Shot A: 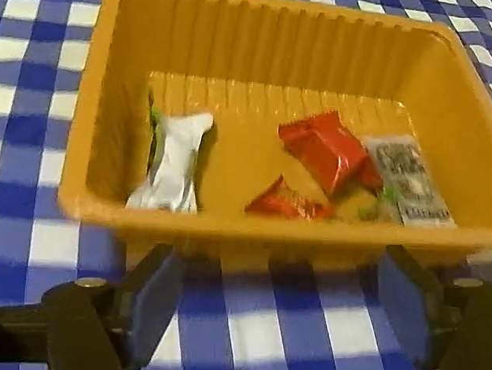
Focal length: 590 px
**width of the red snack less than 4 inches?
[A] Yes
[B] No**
[A]

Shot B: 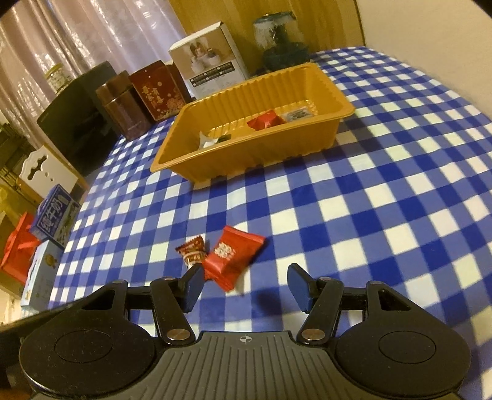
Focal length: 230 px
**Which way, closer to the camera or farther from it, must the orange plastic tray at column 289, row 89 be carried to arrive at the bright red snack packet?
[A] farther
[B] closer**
[B]

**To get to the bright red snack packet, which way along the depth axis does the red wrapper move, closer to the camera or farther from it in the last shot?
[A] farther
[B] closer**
[B]

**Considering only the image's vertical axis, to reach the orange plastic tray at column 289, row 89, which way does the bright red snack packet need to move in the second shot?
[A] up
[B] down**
[A]

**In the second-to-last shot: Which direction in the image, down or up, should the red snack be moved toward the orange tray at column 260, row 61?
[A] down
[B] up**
[B]

